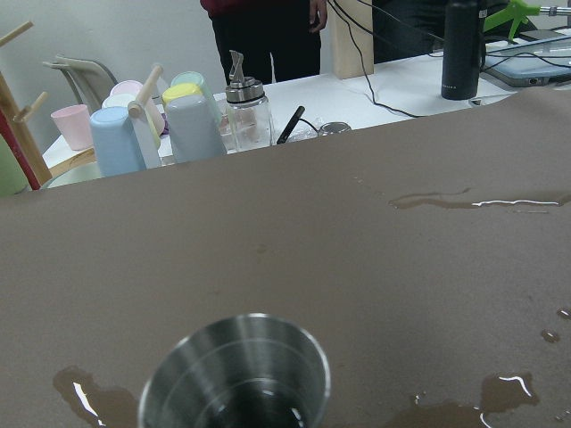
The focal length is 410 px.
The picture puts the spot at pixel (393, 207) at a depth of 370 millimetres.
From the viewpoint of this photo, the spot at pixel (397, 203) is 373 millimetres away.
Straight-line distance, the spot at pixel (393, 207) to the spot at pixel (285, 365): 269 millimetres.
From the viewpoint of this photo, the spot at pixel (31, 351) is 284 millimetres away.
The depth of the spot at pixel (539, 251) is 296 millimetres.
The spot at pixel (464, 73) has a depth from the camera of 821 millimetres.
